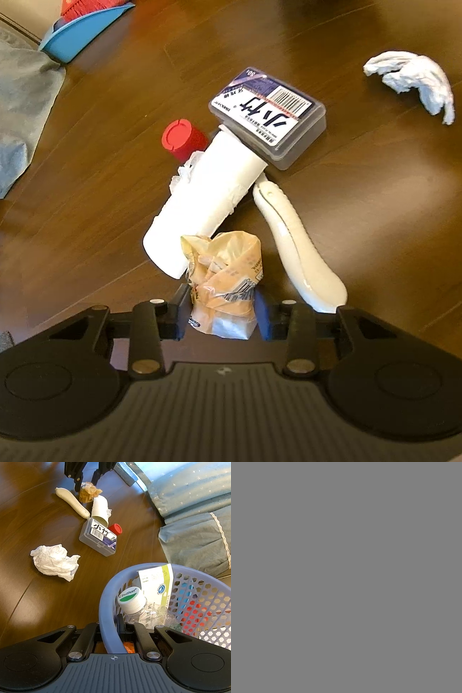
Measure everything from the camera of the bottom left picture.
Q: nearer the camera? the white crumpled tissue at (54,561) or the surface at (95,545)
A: white crumpled tissue at (54,561)
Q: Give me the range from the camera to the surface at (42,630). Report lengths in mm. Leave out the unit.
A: 148
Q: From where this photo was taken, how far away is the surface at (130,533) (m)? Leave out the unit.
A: 0.419
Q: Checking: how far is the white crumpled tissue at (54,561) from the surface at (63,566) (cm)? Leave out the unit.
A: 1.8
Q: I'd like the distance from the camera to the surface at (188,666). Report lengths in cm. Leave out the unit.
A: 3.8
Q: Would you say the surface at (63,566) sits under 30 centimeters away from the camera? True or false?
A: true
